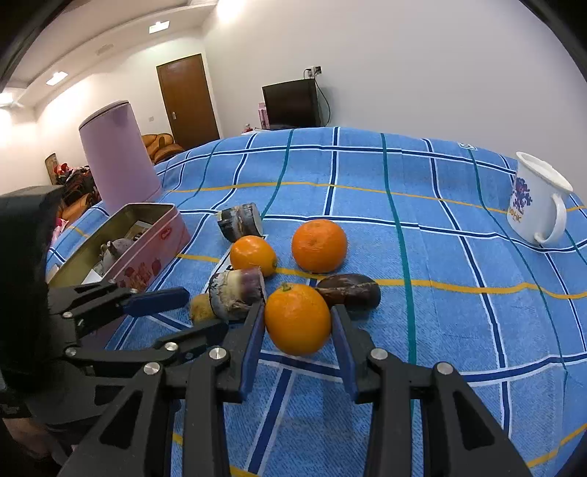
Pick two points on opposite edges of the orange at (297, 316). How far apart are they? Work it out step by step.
Real span ≈ 3.8 cm
Opposite edges: (297, 283), (297, 355)
Span in pixels = 355 - 283 = 72 px
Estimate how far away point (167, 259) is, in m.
0.225
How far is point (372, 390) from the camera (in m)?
0.063
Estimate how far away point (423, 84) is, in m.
0.839
